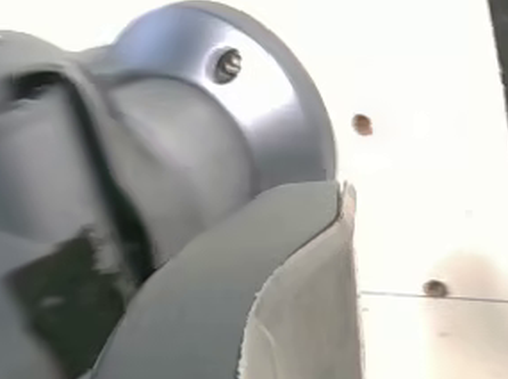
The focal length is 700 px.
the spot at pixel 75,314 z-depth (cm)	19.4
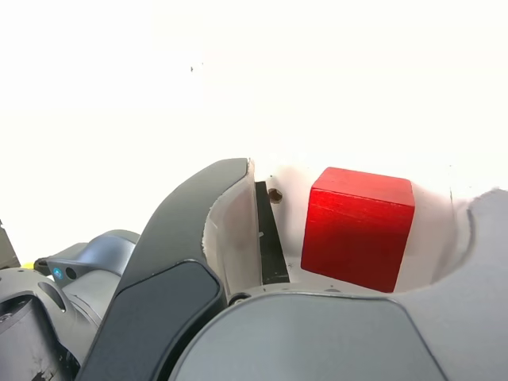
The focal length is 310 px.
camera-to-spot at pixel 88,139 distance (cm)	22.8
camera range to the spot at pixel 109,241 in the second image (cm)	23.6
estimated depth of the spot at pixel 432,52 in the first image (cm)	22.0
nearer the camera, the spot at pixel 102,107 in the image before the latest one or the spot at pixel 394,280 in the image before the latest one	spot at pixel 102,107 in the image before the latest one
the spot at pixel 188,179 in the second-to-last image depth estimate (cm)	22.9
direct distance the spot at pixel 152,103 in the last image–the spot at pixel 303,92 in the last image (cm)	9.8
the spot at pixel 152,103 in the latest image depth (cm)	19.6
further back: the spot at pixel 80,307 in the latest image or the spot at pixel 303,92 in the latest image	spot at pixel 80,307 in the latest image
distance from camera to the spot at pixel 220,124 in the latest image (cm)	18.2
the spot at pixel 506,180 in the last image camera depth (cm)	13.5
